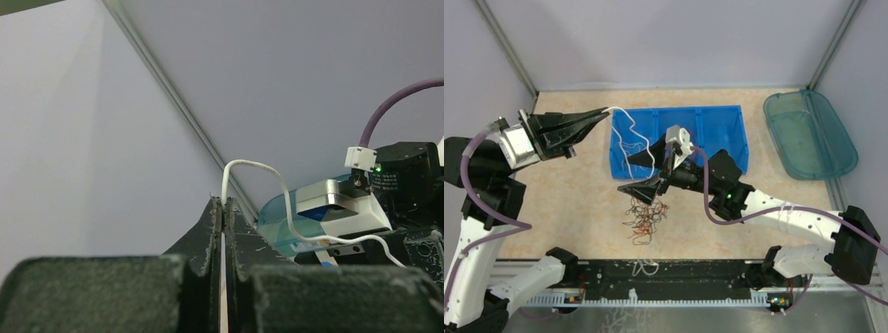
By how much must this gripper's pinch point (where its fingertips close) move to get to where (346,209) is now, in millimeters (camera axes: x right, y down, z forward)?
(106, 18, 107)

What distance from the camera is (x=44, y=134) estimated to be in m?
0.694

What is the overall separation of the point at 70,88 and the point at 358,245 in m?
0.770

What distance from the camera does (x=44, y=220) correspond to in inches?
25.72

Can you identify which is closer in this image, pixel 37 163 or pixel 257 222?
pixel 37 163

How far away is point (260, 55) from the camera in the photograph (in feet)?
2.759

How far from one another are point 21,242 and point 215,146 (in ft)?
2.178

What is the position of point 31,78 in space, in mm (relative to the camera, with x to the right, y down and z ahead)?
(-449, -209, 702)

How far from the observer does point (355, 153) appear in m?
0.290

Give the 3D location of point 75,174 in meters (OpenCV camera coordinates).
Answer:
(-0.356, 0.019, 0.727)

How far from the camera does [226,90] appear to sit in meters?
0.950

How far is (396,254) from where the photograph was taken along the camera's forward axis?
0.231 m

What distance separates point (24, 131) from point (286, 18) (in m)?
0.680

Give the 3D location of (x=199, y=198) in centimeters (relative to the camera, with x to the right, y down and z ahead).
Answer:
(-7.4, 10.7, 101.6)

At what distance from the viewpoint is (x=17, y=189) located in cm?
62.8

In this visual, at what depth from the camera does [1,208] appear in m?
0.599

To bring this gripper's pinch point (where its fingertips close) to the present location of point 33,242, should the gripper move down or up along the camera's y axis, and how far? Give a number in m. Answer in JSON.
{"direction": "down", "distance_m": 0.140}

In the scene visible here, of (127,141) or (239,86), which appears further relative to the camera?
(239,86)

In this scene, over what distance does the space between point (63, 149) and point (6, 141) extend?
116 mm

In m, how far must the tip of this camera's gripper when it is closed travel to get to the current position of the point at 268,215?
0.948

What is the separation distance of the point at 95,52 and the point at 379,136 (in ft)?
2.725

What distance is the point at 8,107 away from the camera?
651mm

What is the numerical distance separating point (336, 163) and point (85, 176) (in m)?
0.720

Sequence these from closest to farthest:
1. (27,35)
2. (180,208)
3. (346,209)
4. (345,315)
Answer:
(345,315) → (346,209) → (27,35) → (180,208)

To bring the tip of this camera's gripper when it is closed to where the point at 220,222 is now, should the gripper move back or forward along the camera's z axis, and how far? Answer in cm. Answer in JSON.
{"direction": "back", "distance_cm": 4.0}

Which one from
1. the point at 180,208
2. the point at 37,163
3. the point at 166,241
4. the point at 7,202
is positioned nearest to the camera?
the point at 7,202

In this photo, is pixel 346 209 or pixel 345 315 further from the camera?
pixel 346 209
